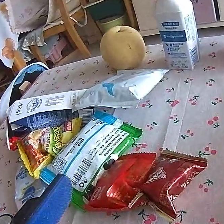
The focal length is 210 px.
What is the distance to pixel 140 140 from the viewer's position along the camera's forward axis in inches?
9.58

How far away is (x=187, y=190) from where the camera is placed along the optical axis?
173 millimetres

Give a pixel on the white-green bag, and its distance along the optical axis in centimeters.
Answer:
[95,150], 22.6 centimeters

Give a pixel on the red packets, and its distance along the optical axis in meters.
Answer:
(149, 184), 0.163 meters

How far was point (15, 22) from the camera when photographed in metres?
1.271

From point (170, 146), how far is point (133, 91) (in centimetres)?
7.4

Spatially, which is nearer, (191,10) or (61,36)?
(191,10)

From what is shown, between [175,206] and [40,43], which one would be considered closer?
[175,206]

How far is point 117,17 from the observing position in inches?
57.59

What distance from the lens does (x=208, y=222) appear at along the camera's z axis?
0.470ft

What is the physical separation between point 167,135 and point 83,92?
0.151 m

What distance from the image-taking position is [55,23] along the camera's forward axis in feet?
4.411

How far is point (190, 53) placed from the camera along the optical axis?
0.939 feet

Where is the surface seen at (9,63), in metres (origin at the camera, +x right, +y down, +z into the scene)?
(-0.753, -0.338, 1.354)

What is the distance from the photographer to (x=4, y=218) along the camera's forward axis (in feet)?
0.236

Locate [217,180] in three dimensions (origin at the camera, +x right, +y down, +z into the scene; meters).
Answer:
(0.094, 0.064, 0.167)

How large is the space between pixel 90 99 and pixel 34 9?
1393mm

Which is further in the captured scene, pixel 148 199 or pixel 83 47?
pixel 83 47
